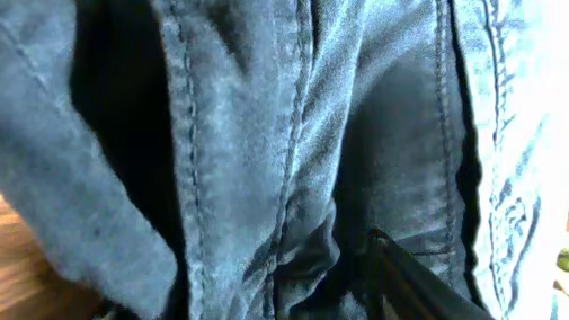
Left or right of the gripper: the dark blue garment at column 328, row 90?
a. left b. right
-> b.
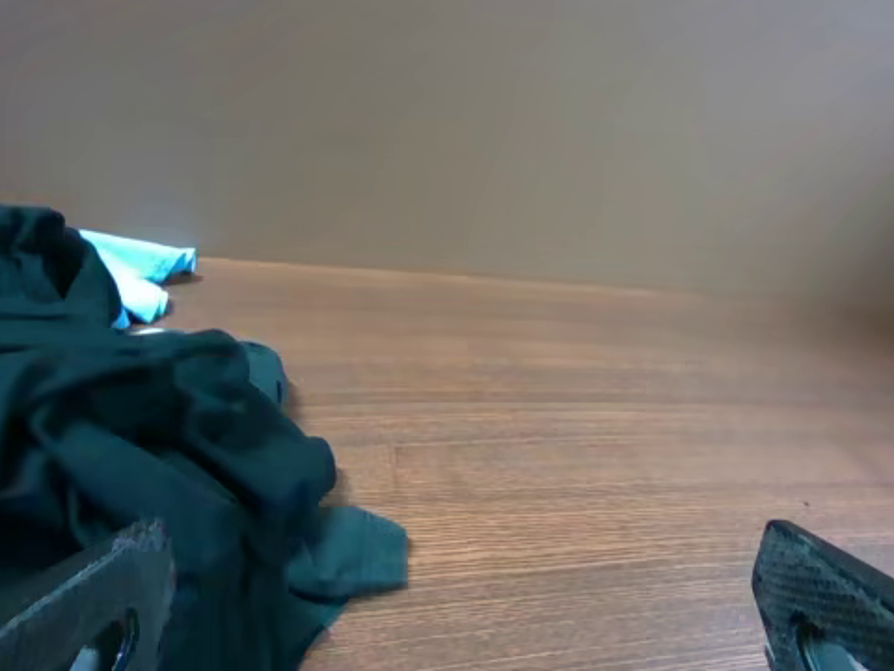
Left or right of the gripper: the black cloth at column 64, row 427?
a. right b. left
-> b.
